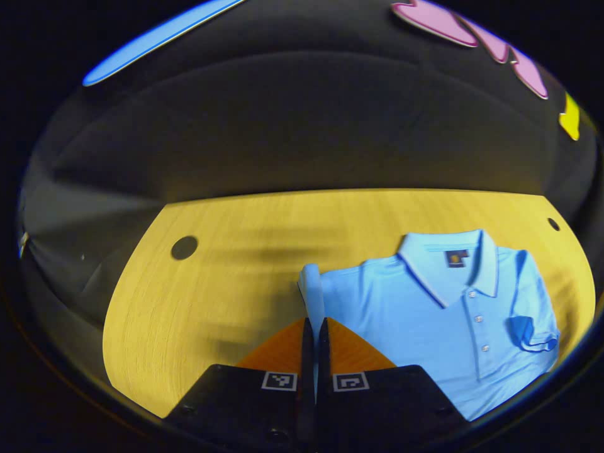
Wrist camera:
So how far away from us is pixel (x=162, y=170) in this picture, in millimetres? 263
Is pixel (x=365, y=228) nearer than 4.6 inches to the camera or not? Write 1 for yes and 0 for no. 0
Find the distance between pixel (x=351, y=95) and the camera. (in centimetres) 16.6
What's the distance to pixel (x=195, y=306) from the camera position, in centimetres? 21.1
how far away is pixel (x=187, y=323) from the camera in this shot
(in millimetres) 194
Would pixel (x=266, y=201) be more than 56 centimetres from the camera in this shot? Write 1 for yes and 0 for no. 0
